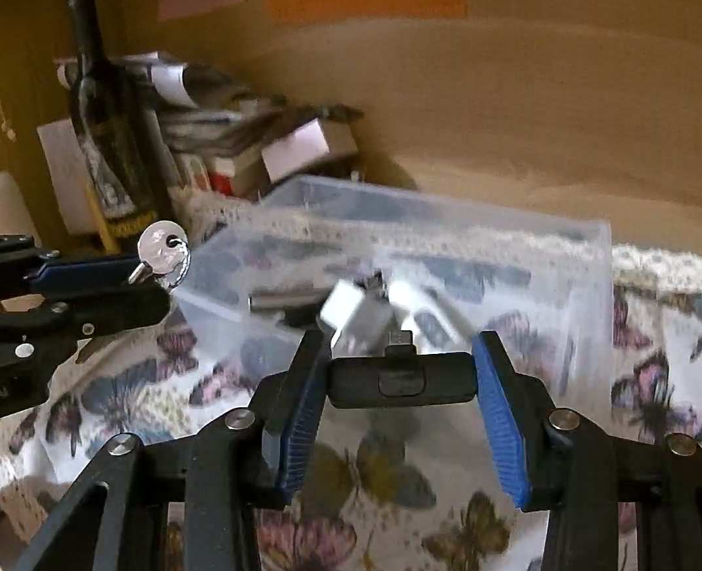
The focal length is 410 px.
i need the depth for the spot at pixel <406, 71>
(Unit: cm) roughly 34.4 cm
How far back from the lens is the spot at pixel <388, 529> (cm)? roughly 17.9 cm
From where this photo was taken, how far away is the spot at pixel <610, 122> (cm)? roughly 29.0 cm
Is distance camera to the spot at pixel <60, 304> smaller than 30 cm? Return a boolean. true
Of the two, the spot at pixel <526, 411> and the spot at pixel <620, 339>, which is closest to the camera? the spot at pixel <526, 411>
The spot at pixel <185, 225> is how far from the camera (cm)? roughly 41.7 cm
